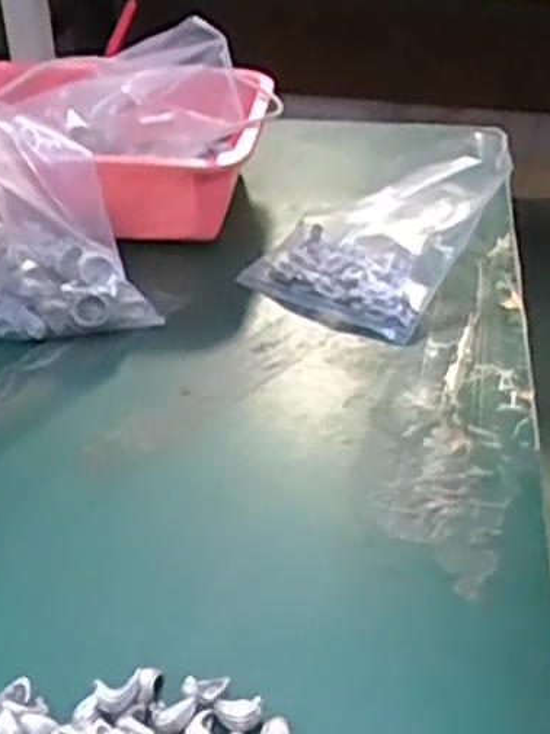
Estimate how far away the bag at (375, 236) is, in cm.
69.3
